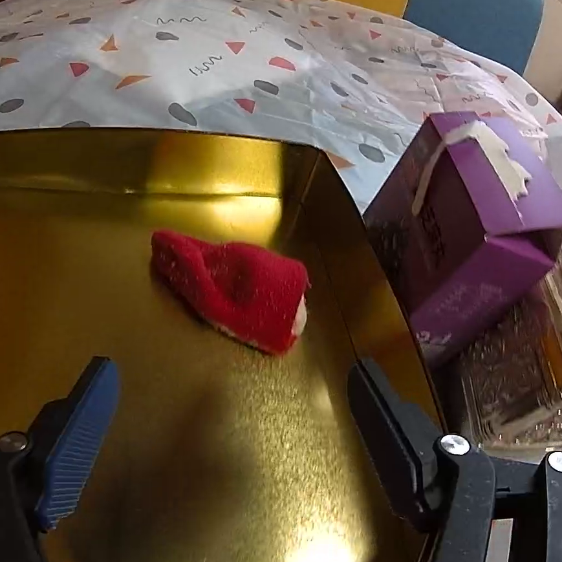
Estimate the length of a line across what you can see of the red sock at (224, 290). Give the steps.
Real size ≈ 4.7 cm
Edges: (212, 325), (243, 241)
Size in pixels = √((243 − 212)² + (325 − 241)²) = 90 px
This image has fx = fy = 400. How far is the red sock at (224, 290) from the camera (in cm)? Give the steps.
Depth = focal length × real size / size in pixels = 400 × 4.7 / 90 = 20.9 cm
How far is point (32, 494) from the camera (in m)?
0.061
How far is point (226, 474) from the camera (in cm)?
16.8
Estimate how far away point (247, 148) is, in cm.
26.7
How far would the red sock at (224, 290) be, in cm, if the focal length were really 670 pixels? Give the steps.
Depth = focal length × real size / size in pixels = 670 × 4.7 / 90 = 35.0 cm
